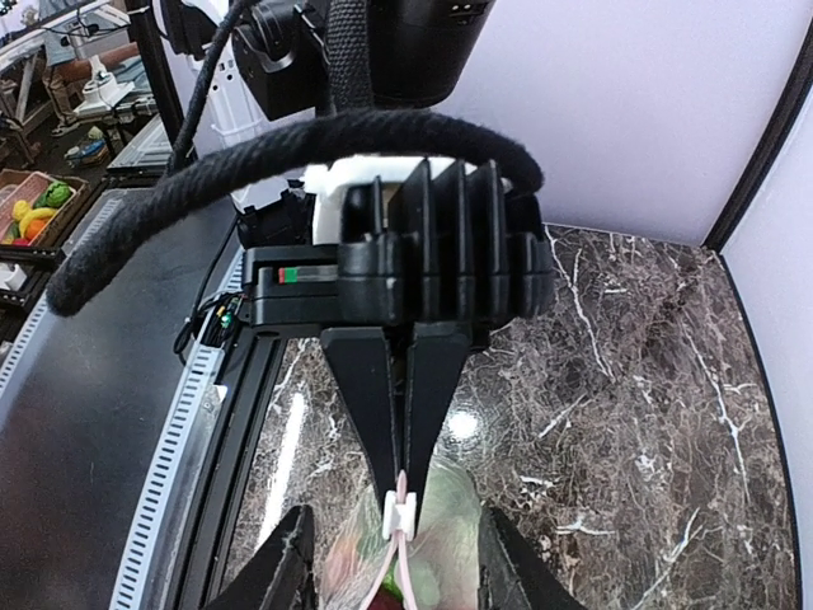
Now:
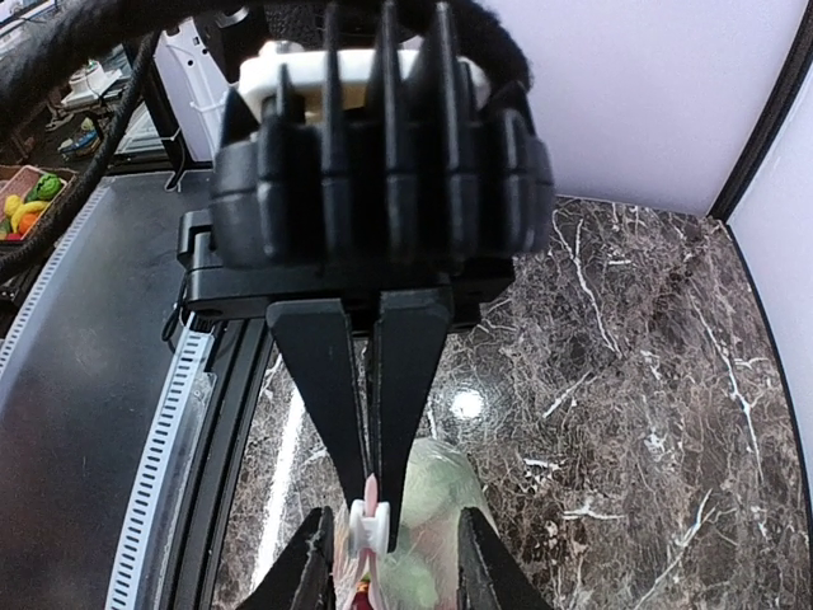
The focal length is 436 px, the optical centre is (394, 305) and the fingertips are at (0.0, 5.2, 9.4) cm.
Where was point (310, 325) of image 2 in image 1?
[357, 348]
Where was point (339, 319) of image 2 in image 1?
[380, 343]
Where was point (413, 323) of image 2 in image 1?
[440, 348]
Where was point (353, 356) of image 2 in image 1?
[390, 373]
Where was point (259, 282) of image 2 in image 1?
[316, 311]
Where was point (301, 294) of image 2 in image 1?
[354, 321]
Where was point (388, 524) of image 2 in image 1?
[414, 513]
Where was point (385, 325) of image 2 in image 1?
[417, 350]
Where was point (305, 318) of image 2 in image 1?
[353, 342]
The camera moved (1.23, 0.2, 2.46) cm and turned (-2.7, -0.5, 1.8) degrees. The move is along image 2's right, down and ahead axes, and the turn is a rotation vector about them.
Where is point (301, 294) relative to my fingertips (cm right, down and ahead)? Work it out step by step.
Match in image 1: (354, 321)
Lens distortion: small
Without the rotation = (354, 321) rotated by (2.7, 0.5, -1.8) degrees = (358, 302)
Parallax in x = 358 − 301 = 57 px
Pixels from centre = 358 − 394 = -36 px
Depth = (focal length × move right − pixels from centre × move ahead) ÷ parallax = (436 × 1.23 − (-36) × 2.46) ÷ 57 = (536.28 − (-88.56)) ÷ 57 = 624.84 ÷ 57 = 11.0 cm
Right of the camera = (x − centre x) × depth ÷ focal length = (301 − 394) × 11.0 ÷ 436 = -2.3 cm
Down from the camera = (y − centre y) × depth ÷ focal length = (294 − 305) × 11.0 ÷ 436 = -0.3 cm
From the fingertips = (right, down, depth) − fingertips = (-2.3, -0.3, 11.0) − (0.0, 5.2, 9.4) = (-2.3, -5.5, 1.6) cm
If I closed now, would that point be between the fingertips? no
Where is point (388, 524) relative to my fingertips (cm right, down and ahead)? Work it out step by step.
Match in image 1: (414, 513)
Lens distortion: too large to triangulate
Depth ≈ 11.1 cm
Right of the camera ≈ -0.2 cm
Down from the camera ≈ 6.1 cm
From the fingertips = (right, down, depth) − fingertips = (-0.2, 6.1, 11.1) − (0.0, 5.2, 9.4) = (-0.2, 0.9, 1.7) cm
If I closed now, would that point be between the fingertips? maybe
